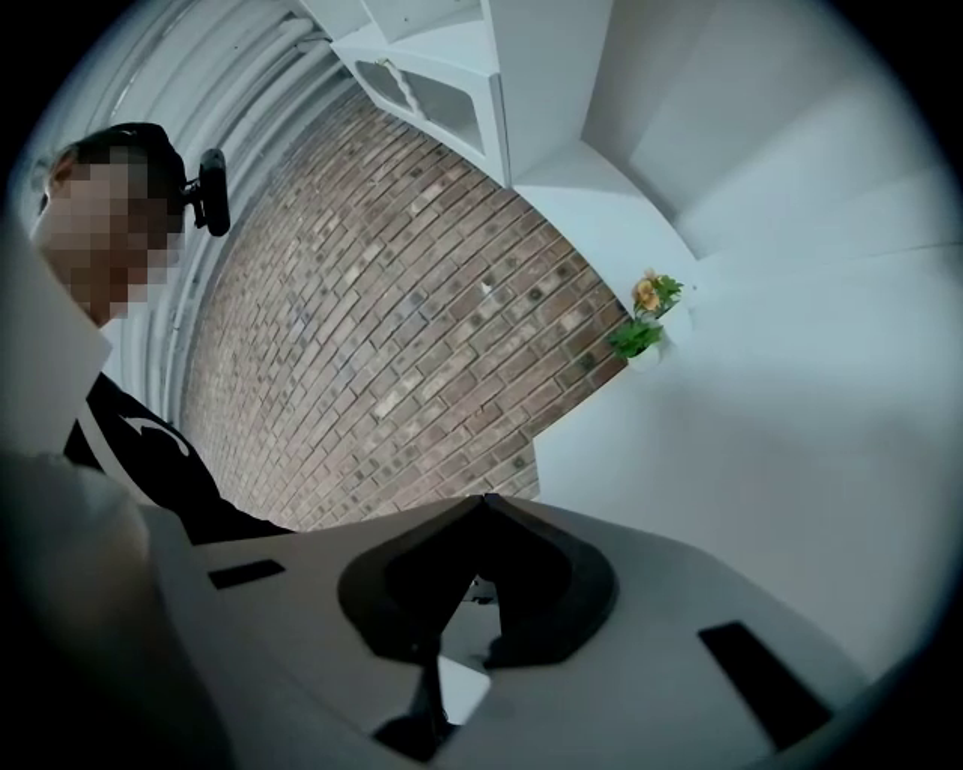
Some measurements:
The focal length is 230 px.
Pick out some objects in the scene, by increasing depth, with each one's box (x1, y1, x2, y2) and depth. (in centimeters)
1. potted plant: [632, 269, 692, 344], 34.9 cm
2. potted plant: [608, 314, 662, 371], 35.6 cm

